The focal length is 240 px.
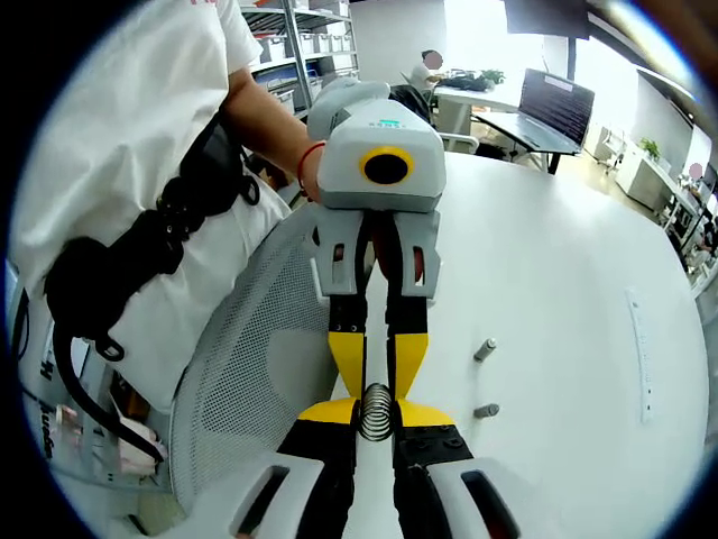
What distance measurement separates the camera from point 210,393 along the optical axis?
0.19 meters

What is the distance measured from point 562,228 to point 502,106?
5.625ft

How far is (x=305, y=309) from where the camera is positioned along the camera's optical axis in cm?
32.5

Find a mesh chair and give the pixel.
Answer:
[241, 371]

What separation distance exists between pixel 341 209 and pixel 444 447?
0.474 feet

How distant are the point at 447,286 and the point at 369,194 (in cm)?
26.2

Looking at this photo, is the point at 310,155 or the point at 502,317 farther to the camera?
the point at 502,317

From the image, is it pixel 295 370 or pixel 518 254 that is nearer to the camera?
pixel 295 370

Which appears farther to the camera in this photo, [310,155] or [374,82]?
[310,155]

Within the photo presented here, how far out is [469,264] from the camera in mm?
379

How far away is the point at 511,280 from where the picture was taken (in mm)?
352

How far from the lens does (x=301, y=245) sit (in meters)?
0.32

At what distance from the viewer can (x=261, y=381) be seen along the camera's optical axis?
0.25 m

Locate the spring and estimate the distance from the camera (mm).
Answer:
(376,411), 101 mm

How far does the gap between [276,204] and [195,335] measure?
0.19 m

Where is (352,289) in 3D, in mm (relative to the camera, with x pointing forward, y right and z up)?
(137, -10, -1)

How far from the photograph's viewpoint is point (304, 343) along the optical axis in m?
0.32

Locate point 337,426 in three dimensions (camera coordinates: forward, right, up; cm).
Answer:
(7.9, -1.2, -5.3)

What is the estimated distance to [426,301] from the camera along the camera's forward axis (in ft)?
0.46
